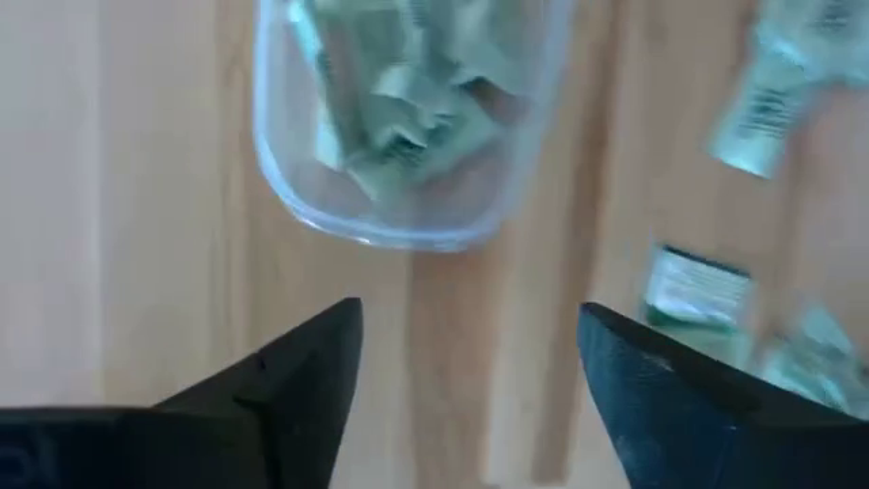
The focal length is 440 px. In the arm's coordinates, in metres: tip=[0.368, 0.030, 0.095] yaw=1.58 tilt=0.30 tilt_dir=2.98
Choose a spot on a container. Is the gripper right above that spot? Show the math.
Container: pixel (432, 215)
Where the gripper would land: (449, 279)
Error right in the image ≈ -0.008 m
Error up in the image ≈ 0.030 m
Image right, in the arm's axes = (cos(yaw), sin(yaw)) = (cos(1.58), sin(1.58)) = (-0.009, 1.000)
Image up, in the arm's axes = (-sin(yaw), cos(yaw)) = (-1.000, -0.009)
Move = error right · image right + error up · image up = -0.008 · (-0.009, 1.000) + 0.030 · (-1.000, -0.009) = (-0.030, -0.008) m
Target = tip + move = (0.368, 0.030) + (-0.030, -0.008) = (0.338, 0.022) m
Distance to move = √((-0.030)² + (-0.008)²) = 0.031 m
Lined up (within 0.02 m)? 0.031 ≥ 0.02, so no
